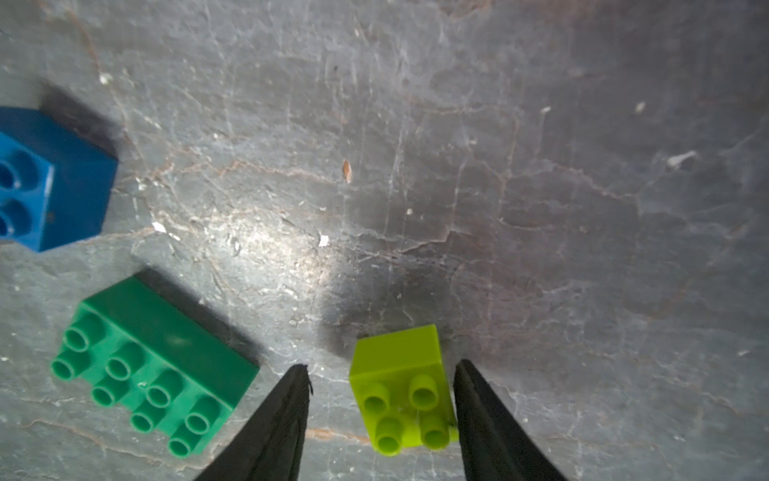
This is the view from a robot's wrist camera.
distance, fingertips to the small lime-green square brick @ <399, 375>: 1.5 cm
